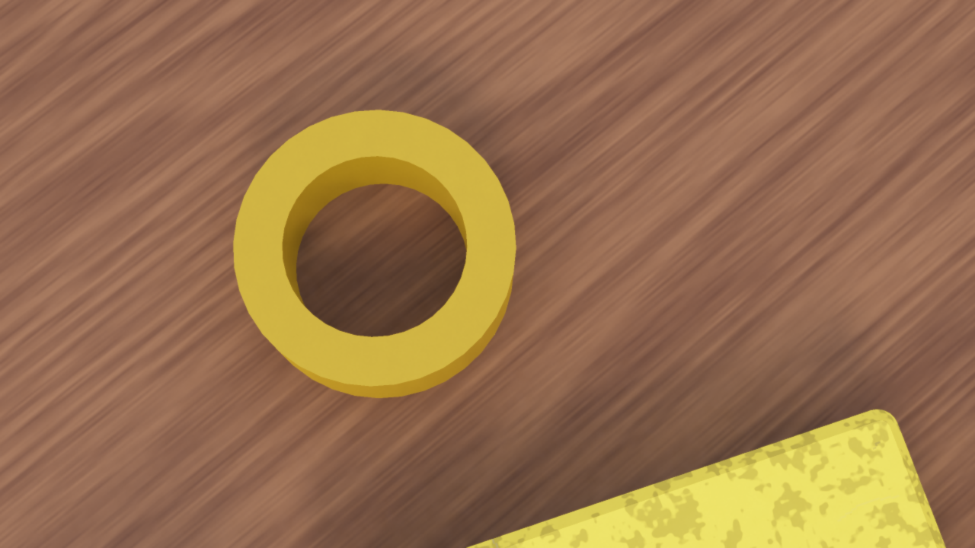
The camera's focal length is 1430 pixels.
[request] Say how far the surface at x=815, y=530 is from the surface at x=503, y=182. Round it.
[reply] About 9 cm.
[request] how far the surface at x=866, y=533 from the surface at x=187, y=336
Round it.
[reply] About 12 cm.
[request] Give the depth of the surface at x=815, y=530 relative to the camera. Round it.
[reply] About 23 cm.
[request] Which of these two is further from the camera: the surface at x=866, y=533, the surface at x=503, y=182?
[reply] The surface at x=503, y=182.
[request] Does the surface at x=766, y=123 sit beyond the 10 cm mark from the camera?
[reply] Yes.
